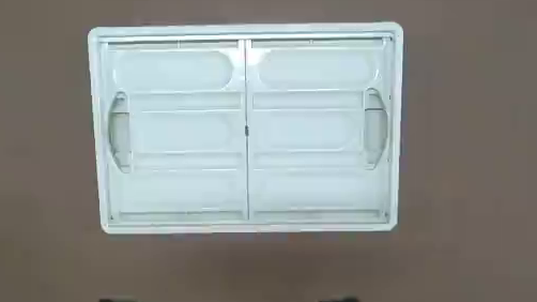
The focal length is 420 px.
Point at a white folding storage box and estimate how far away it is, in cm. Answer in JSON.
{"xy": [233, 129], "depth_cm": 57.3}
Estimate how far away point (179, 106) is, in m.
0.569
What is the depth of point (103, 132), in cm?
57.4
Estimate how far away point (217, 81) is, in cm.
56.4
